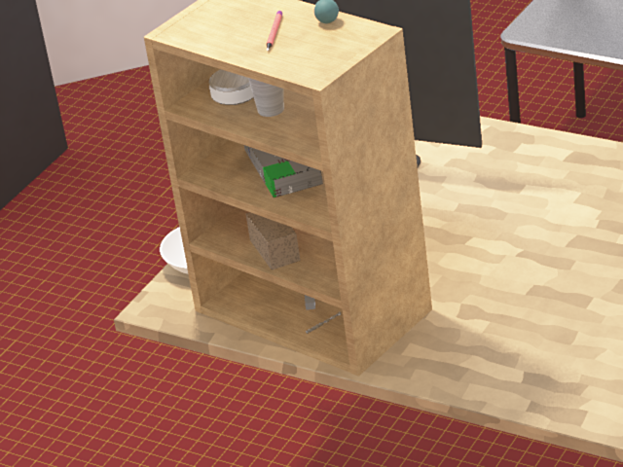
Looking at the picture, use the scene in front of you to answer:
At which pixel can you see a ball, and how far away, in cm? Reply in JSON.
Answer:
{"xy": [326, 11], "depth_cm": 352.8}

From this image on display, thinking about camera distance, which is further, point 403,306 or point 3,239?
point 3,239

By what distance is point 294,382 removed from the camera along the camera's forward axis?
4943 mm

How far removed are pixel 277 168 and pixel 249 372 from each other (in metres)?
1.407

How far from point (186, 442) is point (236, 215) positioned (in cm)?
106.7

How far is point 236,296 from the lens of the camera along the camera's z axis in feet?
12.881

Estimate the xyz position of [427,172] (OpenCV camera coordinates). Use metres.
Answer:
(0.237, -0.124, 4.229)

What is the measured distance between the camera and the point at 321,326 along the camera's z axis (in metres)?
3.817

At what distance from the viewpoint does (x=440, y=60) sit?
4.009 meters

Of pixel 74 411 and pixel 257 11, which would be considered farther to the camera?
pixel 74 411

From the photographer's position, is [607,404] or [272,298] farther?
[272,298]

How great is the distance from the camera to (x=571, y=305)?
3.807 m

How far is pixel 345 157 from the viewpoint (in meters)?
3.483

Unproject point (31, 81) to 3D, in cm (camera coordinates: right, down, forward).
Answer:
(-77.3, -42.1, 572.5)

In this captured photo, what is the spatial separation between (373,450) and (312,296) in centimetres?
110.9

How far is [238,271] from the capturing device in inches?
156.60

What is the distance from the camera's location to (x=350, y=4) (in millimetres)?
4015

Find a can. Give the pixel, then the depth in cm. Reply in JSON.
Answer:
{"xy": [230, 88], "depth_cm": 363.5}

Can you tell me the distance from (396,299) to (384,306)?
0.038 metres
